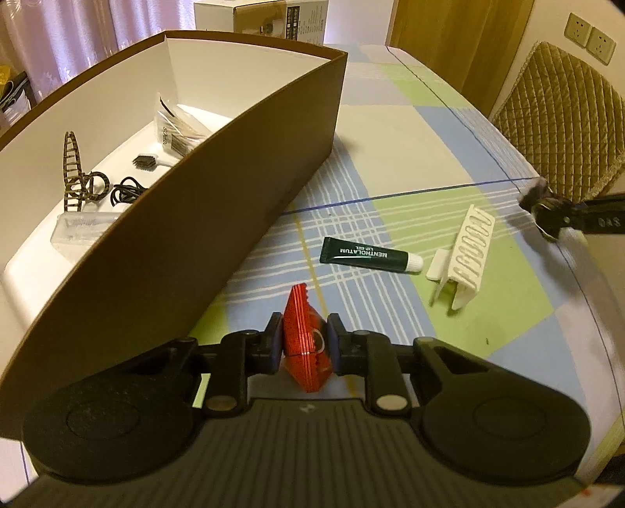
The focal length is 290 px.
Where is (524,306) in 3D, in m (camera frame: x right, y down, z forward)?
(0.204, 0.055, 0.213)

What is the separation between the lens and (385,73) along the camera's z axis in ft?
1.483

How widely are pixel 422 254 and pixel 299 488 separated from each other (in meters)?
0.228

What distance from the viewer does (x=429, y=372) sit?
0.242ft

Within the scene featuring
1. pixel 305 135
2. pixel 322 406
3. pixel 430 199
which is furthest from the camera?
pixel 430 199

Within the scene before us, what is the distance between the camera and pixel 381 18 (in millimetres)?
532

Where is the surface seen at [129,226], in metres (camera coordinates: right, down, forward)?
(-0.069, -0.009, 0.099)

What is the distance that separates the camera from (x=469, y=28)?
52.0cm

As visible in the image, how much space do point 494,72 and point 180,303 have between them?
1026mm

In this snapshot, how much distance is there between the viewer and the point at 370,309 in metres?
0.209

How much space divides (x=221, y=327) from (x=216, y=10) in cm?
41.3

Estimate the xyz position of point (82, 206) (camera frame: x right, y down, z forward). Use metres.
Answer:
(-0.242, -0.045, 0.242)

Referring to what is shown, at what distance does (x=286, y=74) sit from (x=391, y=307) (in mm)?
234

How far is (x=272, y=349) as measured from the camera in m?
0.097

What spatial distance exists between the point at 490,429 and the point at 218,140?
0.147 meters

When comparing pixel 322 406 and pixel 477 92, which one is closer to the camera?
pixel 322 406

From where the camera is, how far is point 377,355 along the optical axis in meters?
0.082

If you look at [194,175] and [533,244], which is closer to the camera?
[194,175]

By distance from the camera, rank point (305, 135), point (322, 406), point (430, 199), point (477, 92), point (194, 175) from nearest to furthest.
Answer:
point (322, 406)
point (194, 175)
point (305, 135)
point (430, 199)
point (477, 92)

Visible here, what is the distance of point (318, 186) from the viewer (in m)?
0.275

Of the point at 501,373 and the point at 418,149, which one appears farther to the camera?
the point at 418,149

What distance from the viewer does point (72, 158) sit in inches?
8.15

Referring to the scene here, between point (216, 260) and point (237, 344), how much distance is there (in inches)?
4.00
